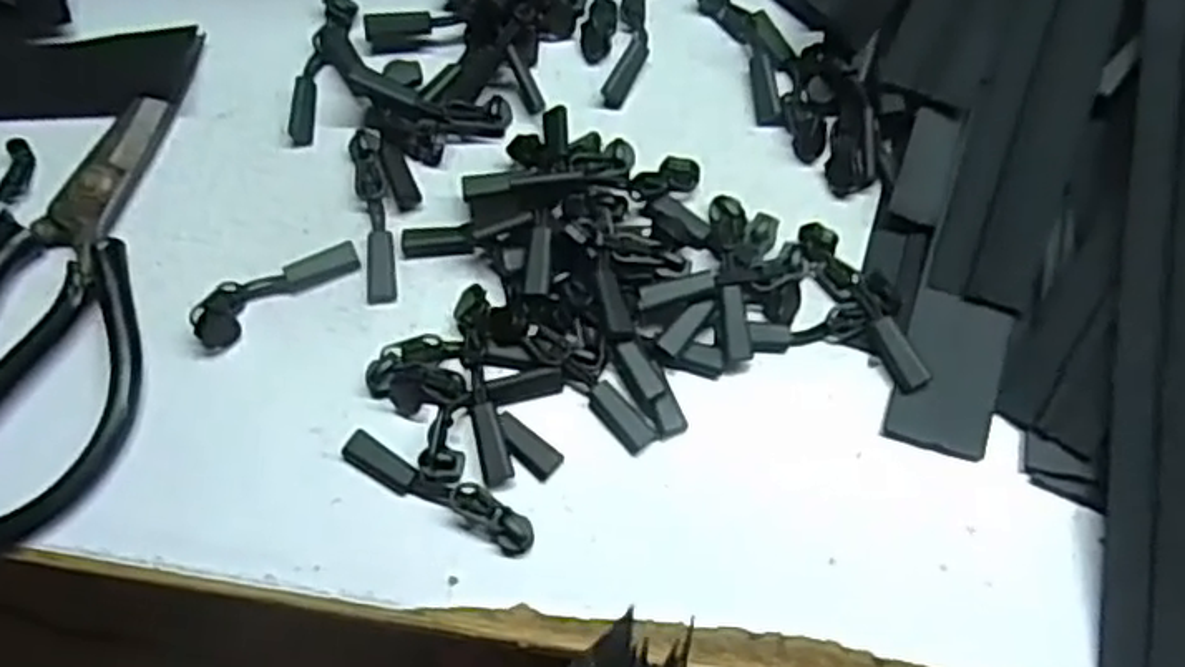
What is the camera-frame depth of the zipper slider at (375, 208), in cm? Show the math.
Opposite edges: (363, 127), (384, 304)
Real size across the line of sight ≈ 5.9 cm
Size in pixels = √((384 - 363)² + (304 - 127)²) = 178 px
Focal length ≈ 990 px
Distance = focal length × real size / size in pixels = 990 × 5.9 / 178 = 32.8 cm
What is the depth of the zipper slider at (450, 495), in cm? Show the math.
Opposite edges: (348, 439), (533, 543)
Real size across the line of sight ≈ 6.3 cm
Size in pixels = √((533 - 348)² + (543 - 439)²) = 212 px
Distance = focal length × real size / size in pixels = 990 × 6.3 / 212 = 29.4 cm
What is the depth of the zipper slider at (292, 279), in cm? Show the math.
Opposite edges: (194, 334), (350, 240)
Real size across the line of sight ≈ 5.9 cm
Size in pixels = √((350 - 194)² + (334 - 240)²) = 182 px
Distance = focal length × real size / size in pixels = 990 × 5.9 / 182 = 32.1 cm
